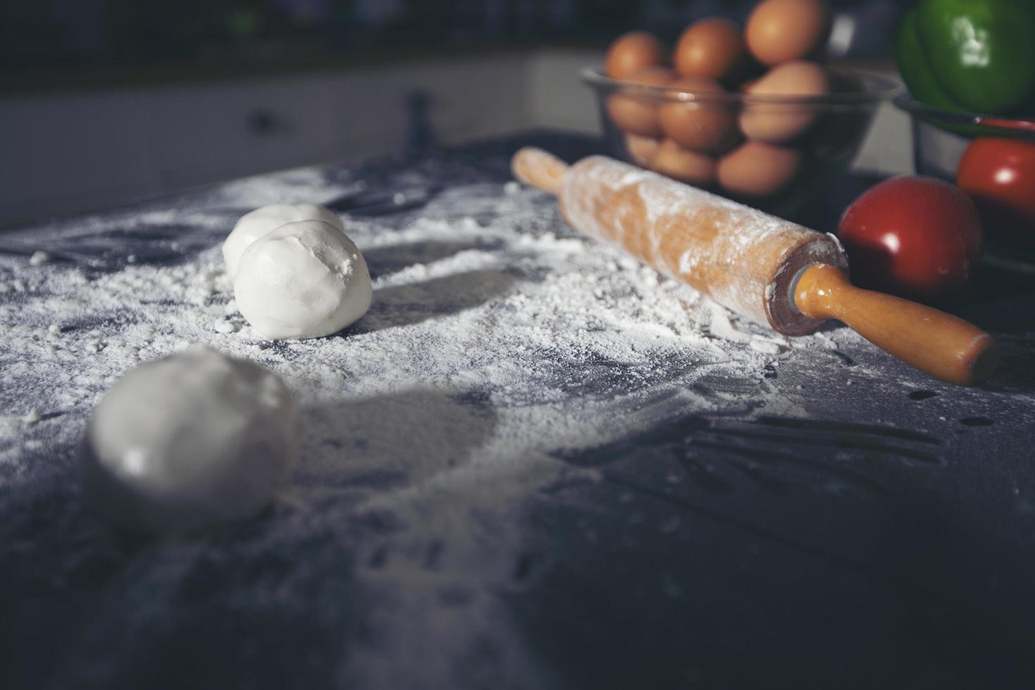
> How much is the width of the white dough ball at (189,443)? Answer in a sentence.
I'd put it at 2.4 in.
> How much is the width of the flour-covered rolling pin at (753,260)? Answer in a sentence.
I'd put it at 1.8 in.
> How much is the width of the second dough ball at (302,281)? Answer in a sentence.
I'd put it at 2.5 in.
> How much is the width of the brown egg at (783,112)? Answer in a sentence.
I'd put it at 1.6 in.
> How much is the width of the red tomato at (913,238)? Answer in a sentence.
I'd put it at 2.8 in.
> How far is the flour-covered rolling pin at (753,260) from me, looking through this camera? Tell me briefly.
About 19.1 in.
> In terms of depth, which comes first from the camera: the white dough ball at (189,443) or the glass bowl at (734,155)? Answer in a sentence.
The white dough ball is nearer the lens.
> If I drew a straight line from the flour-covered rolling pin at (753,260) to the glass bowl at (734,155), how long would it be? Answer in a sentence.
I get 6.3 in.
